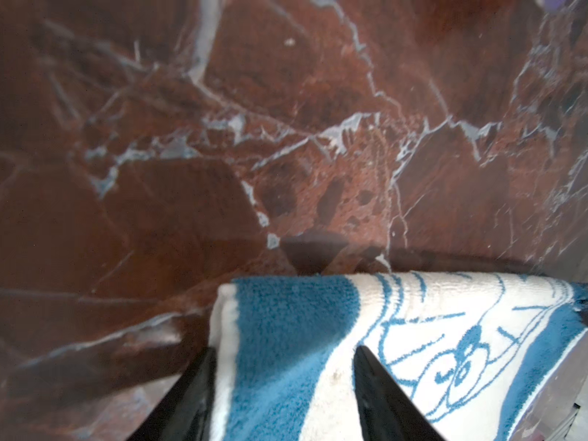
(1) Say the depth of the surface at (432, 408). Report lengths in cm. Roughly is fine.
Solution: 19
(2) Estimate the camera's range to the surface at (405, 357). Report lengths in cm. Roughly is fine.
Solution: 15
(3) Which one is more in the foreground, the surface at (537, 113) or the surface at (576, 186)?
Solution: surface at (537, 113)
(4) What is the Euclidean distance between the surface at (405, 357) and the surface at (537, 113)? Report lengths in cm. Roughly is fine.
Solution: 16
(5) Which is nearer in depth, the surface at (555, 28) or the surface at (132, 107)?
Solution: surface at (132, 107)
(6) Along the viewing direction, how far away is the surface at (427, 240)? Report lengths in cm. Roughly is fine.
Solution: 14
